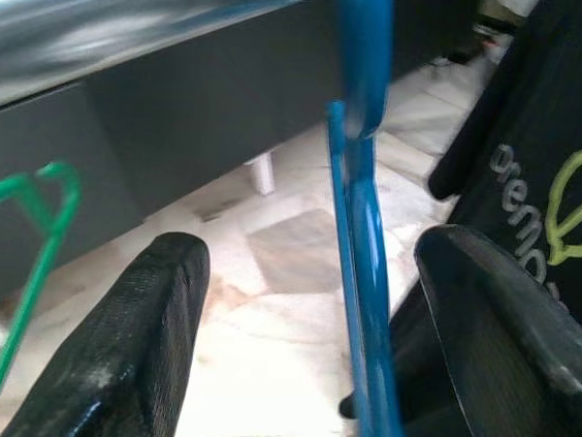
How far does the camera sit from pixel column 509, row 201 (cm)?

40 cm

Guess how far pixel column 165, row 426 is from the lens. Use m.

0.07 m

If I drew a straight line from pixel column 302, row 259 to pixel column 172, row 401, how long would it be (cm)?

97 cm

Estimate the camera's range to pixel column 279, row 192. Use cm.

120 cm

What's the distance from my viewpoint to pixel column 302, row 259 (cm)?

104 cm

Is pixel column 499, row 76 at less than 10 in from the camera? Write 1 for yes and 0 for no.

0

